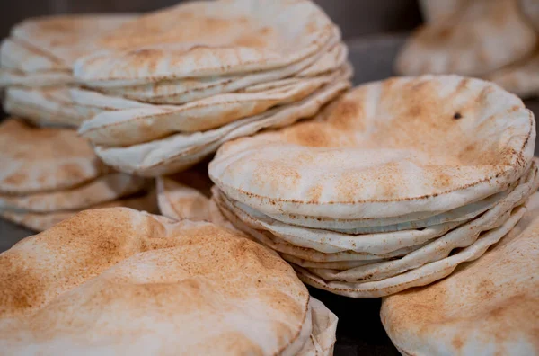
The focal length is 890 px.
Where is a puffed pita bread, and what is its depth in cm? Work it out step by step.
Location: (386, 151)
Edge pixels: (214, 181), (534, 124)
Span in pixels = √((534 − 214)² + (181 − 124)²) = 325 px
Physical span ≈ 21.0 cm
Depth = focal length × physical span ÷ span in pixels = 890 × 21.0 ÷ 325 = 57.5 cm
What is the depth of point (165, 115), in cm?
61.9
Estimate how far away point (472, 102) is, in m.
0.63
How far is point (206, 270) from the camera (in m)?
0.53
